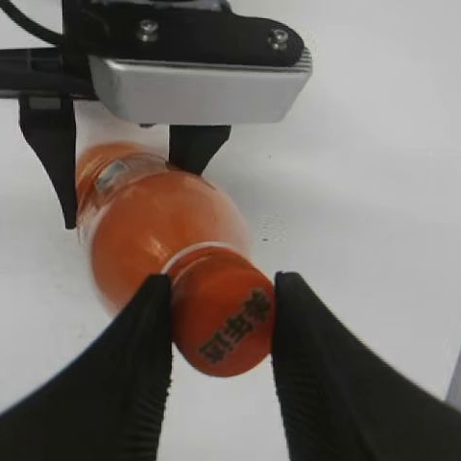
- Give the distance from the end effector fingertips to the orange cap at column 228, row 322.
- Distance is 7 millimetres.
